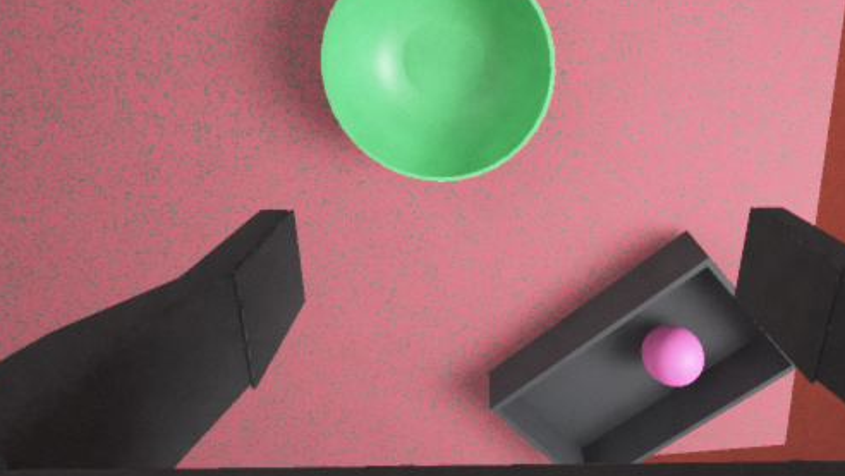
**Question:** Along the gripper's pointing direction, would the ball at (672,354) lie beyond a 20 centimeters advance?
**Answer:** Yes

**Question:** Along the gripper's pointing direction, would the bowl at (438,62) lie beyond a 20 centimeters advance?
**Answer:** Yes

**Question:** Along the gripper's pointing direction, would the point at (382,105) lie beyond a 70 centimeters advance?
**Answer:** No

**Question:** The ball at (672,354) left of the gripper?
**Answer:** No

**Question:** Determine the vertical component, in the gripper camera image, of the ball at (672,354)'s offset from the gripper's pointing line. (in cm) Round it.
**Answer:** down: 25

**Question:** Sideways and up-down adjustment to point the claw at the bowl at (438,62)? (in cm) Round it.
**Answer:** left: 4; up: 1

